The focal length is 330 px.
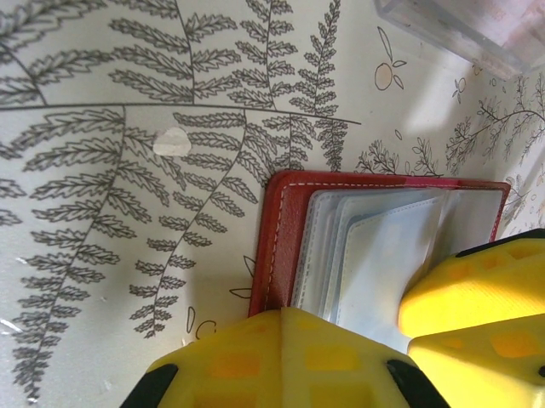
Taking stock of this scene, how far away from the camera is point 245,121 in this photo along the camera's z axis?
7.4cm

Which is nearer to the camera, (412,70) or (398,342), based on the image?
(412,70)

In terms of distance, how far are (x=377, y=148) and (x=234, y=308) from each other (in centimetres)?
6.6

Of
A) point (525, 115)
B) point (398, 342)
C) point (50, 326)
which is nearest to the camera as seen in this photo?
point (50, 326)

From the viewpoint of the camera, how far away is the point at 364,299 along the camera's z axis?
116 mm

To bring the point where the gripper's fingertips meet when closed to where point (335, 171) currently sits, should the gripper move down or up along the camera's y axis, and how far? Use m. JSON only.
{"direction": "up", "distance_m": 0.044}

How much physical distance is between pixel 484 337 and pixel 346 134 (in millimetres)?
70

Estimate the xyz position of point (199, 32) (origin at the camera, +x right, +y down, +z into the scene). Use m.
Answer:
(-0.014, -0.033, 0.063)

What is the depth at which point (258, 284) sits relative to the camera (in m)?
0.088

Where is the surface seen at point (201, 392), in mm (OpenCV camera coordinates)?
(-13, 33, 58)

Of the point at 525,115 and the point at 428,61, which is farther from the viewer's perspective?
the point at 525,115

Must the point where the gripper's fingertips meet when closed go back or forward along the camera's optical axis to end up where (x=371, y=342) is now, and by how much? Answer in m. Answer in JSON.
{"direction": "back", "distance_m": 0.023}

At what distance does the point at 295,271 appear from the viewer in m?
0.092

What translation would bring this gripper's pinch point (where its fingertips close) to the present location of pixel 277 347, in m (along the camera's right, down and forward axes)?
(-0.001, -0.005, -0.025)

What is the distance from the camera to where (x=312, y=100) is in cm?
8.4

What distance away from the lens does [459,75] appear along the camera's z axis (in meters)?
0.127

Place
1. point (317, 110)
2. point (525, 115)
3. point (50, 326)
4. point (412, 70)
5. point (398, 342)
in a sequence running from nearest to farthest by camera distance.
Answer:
point (50, 326), point (317, 110), point (412, 70), point (398, 342), point (525, 115)

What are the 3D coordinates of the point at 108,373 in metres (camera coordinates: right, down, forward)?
(-0.035, 0.036, 0.069)

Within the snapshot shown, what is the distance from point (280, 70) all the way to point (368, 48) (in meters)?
0.032

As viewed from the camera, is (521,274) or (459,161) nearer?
(521,274)

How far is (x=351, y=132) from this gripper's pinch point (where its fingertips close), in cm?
5.9

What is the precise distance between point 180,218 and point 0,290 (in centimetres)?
3.2

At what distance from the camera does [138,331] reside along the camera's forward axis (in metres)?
0.071

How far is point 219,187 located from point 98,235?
2.6 centimetres

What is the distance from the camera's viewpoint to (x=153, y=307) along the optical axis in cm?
7.2

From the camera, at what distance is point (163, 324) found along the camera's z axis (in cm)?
7.4

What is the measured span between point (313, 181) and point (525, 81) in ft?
0.518
